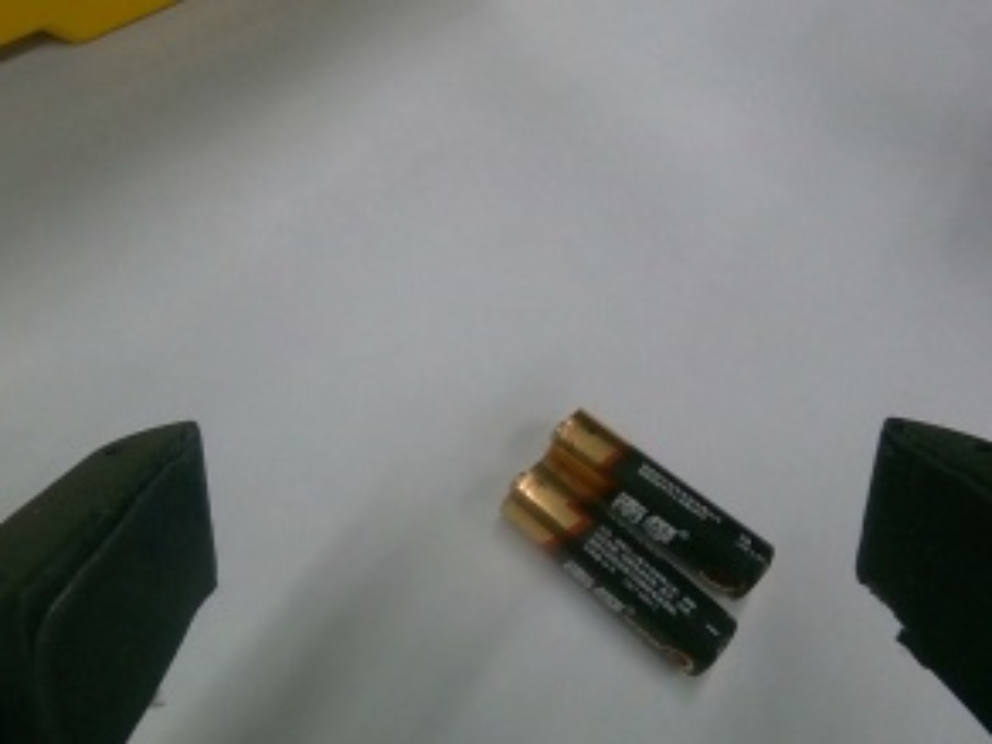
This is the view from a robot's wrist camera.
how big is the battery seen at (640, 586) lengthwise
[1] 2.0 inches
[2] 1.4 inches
1

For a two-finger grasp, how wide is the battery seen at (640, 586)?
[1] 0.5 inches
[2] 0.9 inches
1

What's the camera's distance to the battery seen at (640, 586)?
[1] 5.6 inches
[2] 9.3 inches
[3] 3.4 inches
1

